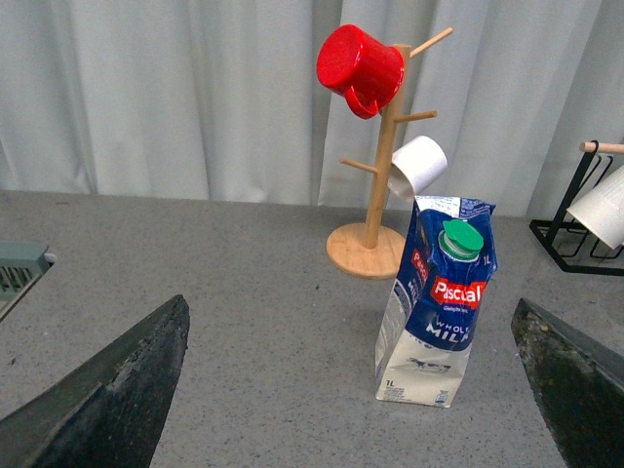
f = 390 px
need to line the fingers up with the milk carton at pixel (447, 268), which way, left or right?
right

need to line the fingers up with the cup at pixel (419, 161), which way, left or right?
right

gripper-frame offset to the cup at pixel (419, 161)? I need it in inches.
5.2 to the right / 3.9 down / 16.3 forward

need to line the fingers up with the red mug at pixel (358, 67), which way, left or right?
right

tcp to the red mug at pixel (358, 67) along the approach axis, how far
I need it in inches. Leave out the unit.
13.4

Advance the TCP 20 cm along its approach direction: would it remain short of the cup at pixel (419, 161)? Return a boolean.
True

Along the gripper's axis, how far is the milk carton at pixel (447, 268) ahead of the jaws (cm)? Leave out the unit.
15.8

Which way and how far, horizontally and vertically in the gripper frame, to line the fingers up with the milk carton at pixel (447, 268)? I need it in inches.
3.5 to the right / 3.7 down

